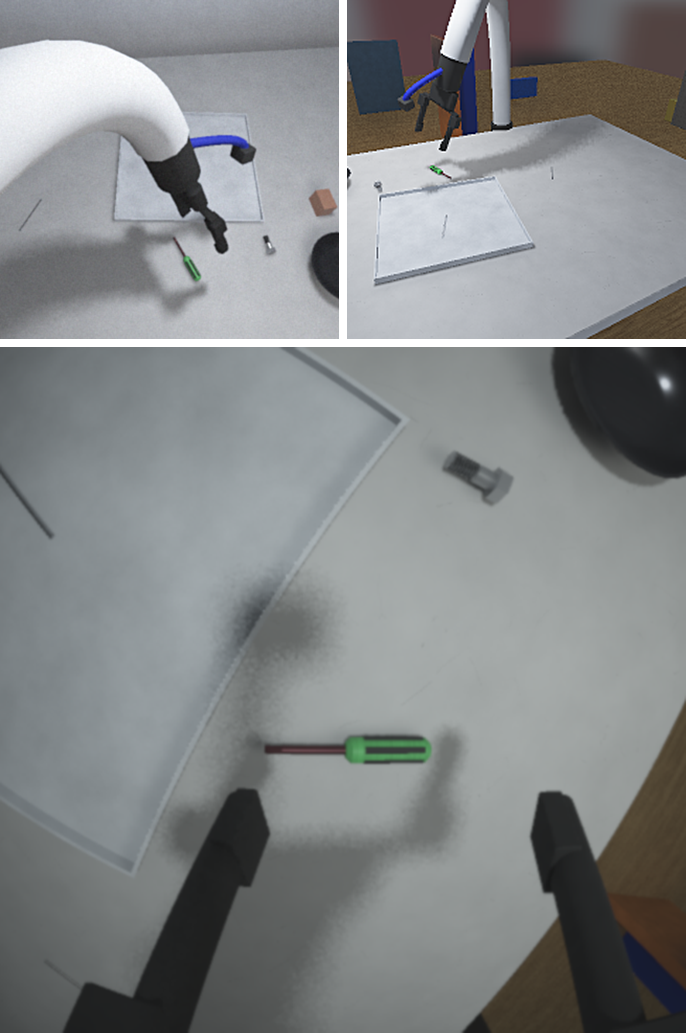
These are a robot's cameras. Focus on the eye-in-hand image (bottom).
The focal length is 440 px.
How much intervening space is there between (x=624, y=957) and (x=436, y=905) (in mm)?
259

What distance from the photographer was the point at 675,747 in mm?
1117

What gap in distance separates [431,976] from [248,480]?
0.403 meters

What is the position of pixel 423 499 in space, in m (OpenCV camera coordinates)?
(0.042, -0.106, 0.227)

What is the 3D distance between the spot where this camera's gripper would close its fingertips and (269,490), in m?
0.172

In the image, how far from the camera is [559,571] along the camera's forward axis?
249 millimetres

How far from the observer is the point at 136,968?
28.6cm

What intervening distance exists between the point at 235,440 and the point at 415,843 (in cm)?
27.1

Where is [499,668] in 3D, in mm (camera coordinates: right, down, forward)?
(96, -13, 260)

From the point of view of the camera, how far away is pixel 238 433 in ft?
0.660

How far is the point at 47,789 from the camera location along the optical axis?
0.774ft

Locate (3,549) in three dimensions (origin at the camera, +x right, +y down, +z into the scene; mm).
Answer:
(-200, -78, 196)

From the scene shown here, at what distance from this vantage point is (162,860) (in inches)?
10.34

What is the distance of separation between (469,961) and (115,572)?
0.401 m

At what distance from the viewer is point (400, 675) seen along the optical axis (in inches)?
9.94

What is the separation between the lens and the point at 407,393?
0.682ft

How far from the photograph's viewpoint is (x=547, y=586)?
25.0 centimetres

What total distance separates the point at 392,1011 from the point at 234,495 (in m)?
0.432
